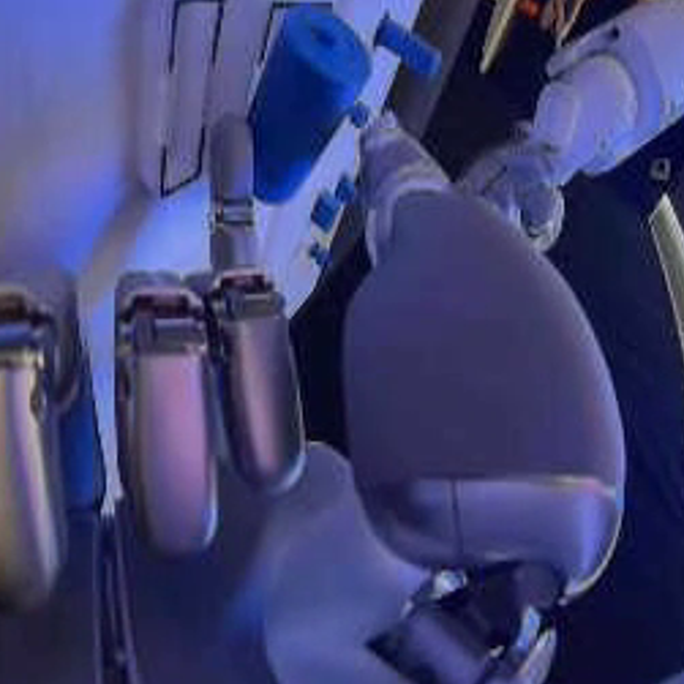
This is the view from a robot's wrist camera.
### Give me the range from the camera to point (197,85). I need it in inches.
3.9 inches

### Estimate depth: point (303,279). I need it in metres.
0.399 metres

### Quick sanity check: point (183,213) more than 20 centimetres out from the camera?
no

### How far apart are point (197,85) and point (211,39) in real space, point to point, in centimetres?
1.4 centimetres

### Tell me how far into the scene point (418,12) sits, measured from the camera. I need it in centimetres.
27.2 centimetres

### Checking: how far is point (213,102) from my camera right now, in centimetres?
10.9 centimetres

